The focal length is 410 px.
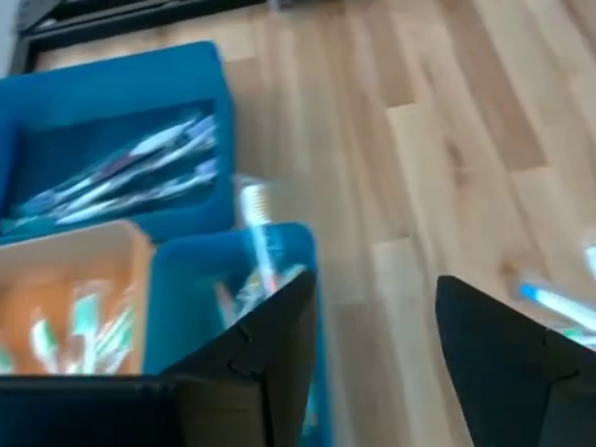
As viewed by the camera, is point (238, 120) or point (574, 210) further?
point (238, 120)

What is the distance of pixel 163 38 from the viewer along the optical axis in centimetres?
53.2

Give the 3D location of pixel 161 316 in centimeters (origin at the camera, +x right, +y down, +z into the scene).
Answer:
(-10.2, 7.0, 32.1)

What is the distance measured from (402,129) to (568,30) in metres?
0.220

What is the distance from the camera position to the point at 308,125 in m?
0.432

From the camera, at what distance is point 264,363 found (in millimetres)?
63

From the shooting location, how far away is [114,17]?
0.541 metres

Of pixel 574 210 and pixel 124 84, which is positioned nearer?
pixel 574 210

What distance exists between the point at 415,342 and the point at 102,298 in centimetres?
26.3

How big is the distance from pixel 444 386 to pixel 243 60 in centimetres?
40.5

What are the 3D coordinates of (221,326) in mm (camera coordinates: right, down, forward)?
(-62, 85, 348)

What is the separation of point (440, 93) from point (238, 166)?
0.222 m

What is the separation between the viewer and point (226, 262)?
356 millimetres

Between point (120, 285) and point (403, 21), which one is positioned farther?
point (403, 21)

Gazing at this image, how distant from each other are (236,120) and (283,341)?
41.0 centimetres

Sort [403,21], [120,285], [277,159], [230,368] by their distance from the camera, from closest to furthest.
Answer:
[230,368]
[120,285]
[277,159]
[403,21]

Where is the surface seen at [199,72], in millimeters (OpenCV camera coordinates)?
(-100, -156, 440)

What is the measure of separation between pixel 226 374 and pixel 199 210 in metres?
0.292

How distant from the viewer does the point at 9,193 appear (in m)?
0.455

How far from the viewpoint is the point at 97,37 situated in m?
0.548

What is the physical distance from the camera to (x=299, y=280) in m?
0.102

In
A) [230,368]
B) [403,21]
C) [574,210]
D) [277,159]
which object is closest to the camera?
[230,368]

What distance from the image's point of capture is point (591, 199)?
0.337 meters
